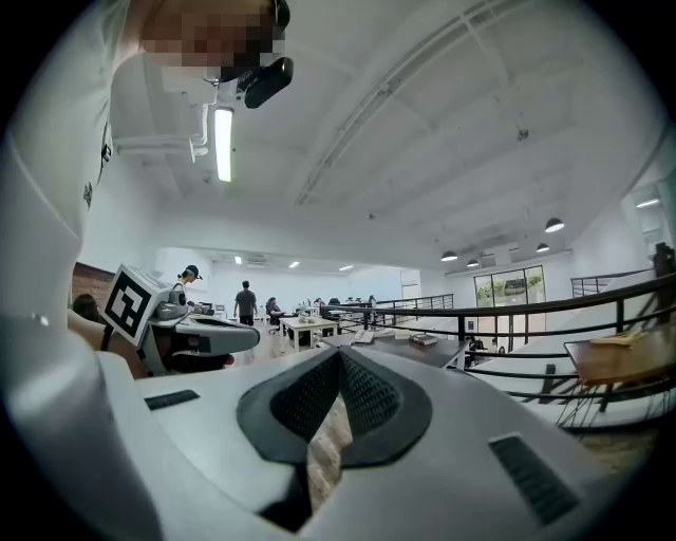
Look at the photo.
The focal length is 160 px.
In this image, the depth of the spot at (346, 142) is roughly 78.4 in.
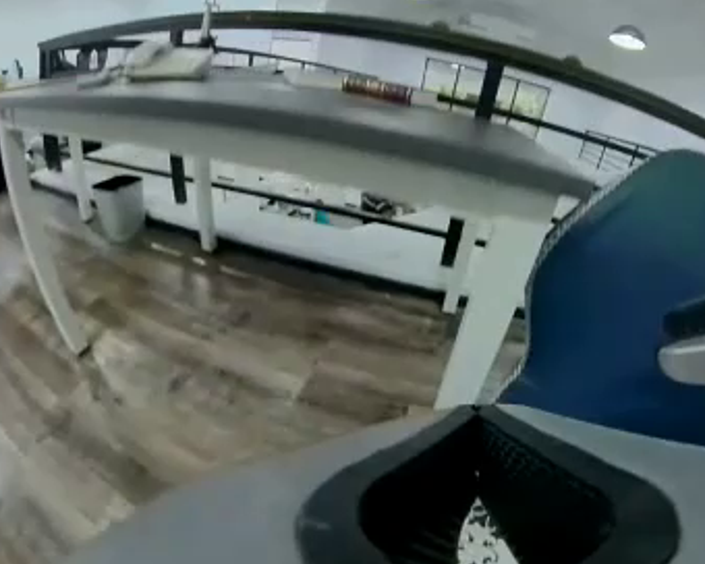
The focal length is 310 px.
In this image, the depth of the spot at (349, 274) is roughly 55.1 in.
